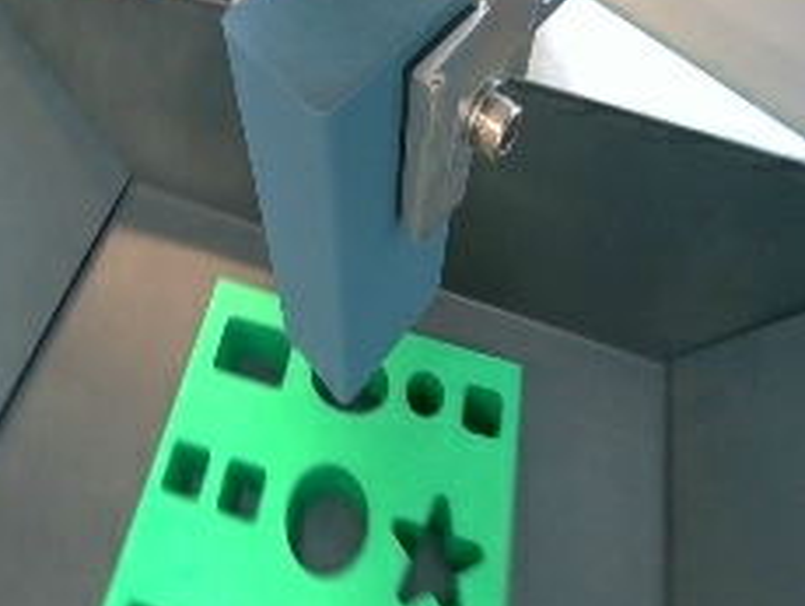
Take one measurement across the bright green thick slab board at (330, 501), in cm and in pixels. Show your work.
Physical size ≈ 23.4 cm
Endpoints: (145, 491), (512, 512)
Size in pixels = √((512 - 145)² + (512 - 491)²) = 368 px
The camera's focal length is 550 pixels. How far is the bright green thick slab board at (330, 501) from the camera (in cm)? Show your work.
Distance from the camera = focal length · physical size / size in pixels = 550 · 23.4 / 368 = 35.0 cm
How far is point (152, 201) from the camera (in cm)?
51.5
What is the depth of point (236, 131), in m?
0.46
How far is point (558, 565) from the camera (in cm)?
37.4
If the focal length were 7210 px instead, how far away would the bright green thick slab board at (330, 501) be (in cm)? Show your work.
Distance from the camera = focal length · physical size / size in pixels = 7210 · 23.4 / 368 = 458.5 cm
